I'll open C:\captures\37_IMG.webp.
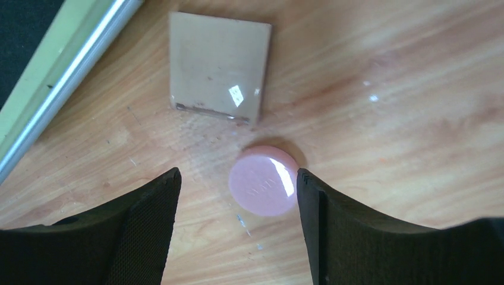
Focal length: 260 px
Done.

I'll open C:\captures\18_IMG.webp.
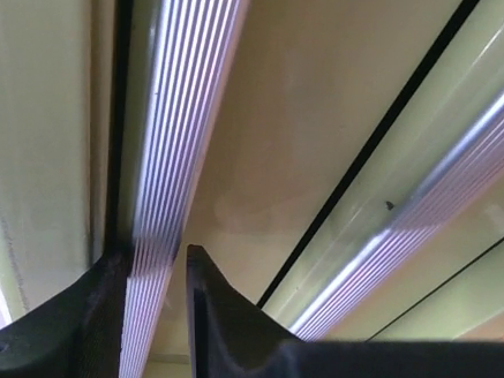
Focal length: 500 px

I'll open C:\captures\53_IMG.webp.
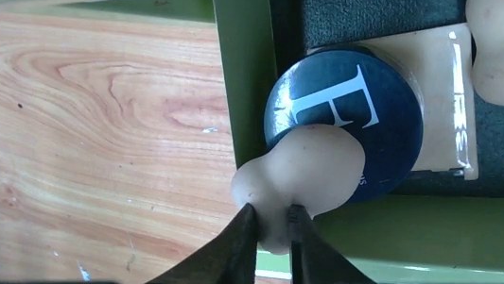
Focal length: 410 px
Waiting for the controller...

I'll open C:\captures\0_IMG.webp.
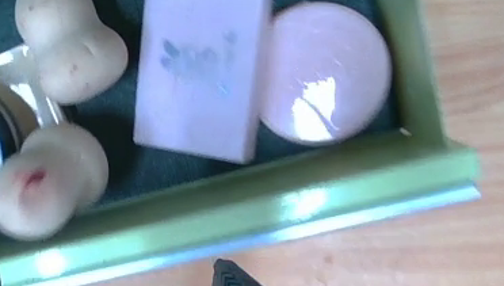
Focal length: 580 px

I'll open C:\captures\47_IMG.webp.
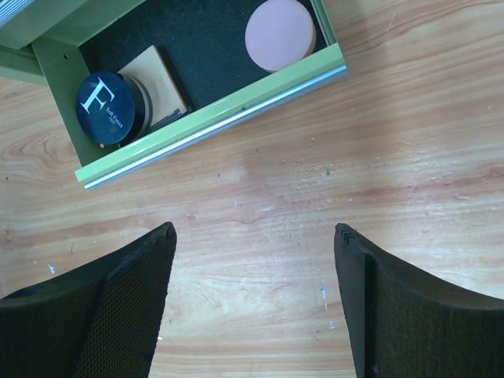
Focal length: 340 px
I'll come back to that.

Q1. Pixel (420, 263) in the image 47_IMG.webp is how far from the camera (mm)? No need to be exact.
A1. approx. 263 millimetres

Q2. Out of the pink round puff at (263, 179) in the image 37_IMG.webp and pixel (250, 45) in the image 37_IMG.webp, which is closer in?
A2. pixel (250, 45) in the image 37_IMG.webp

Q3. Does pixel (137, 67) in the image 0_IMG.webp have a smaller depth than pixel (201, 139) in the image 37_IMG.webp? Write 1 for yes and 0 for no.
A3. 0

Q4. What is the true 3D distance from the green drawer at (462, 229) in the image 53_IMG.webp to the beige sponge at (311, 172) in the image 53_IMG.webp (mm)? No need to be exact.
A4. approx. 72 millimetres

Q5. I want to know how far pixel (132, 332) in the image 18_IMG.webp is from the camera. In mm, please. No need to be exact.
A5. approx. 174 millimetres

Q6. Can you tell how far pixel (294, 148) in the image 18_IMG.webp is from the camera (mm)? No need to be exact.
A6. approx. 130 millimetres

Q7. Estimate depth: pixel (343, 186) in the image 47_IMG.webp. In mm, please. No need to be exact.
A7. approx. 280 millimetres

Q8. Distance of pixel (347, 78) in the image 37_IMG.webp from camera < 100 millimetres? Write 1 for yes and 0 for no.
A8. 0

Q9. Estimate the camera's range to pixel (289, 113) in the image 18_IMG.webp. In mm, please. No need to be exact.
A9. approx. 120 millimetres

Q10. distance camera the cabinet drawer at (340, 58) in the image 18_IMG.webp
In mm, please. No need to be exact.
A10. approx. 109 millimetres

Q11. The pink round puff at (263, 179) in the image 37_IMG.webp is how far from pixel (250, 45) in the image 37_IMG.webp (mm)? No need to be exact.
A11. approx. 92 millimetres

